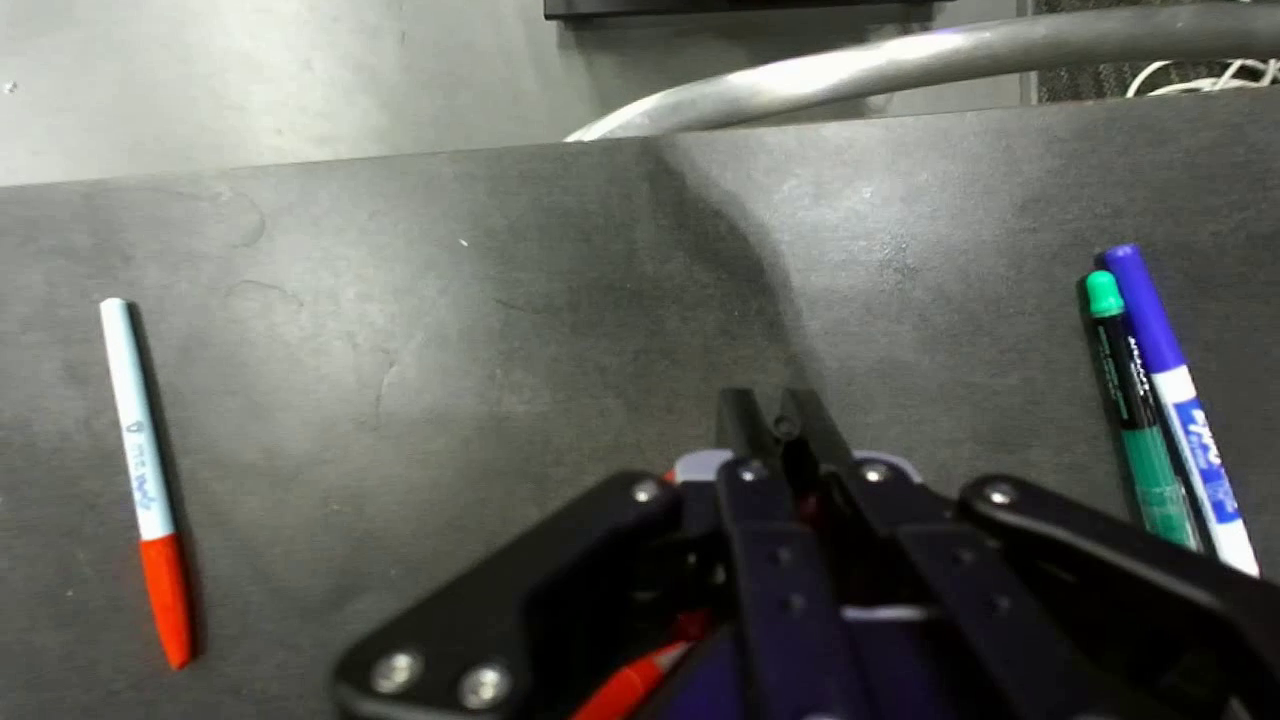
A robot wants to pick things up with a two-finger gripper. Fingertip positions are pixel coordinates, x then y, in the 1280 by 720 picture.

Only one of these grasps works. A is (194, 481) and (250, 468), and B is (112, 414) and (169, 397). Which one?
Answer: B

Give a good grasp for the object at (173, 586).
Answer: [[101, 511], [219, 484]]

